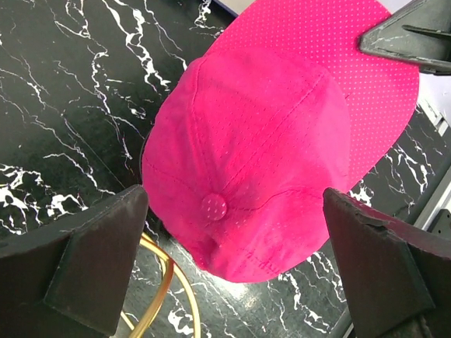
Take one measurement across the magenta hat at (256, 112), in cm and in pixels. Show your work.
Real size ≈ 16.9 cm
Edge pixels: (189, 65), (357, 182)
Apparent size = sqrt((357 - 189)^2 + (182 - 65)^2) = 205 px
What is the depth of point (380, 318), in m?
0.091
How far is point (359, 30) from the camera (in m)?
0.238
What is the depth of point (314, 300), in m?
0.440
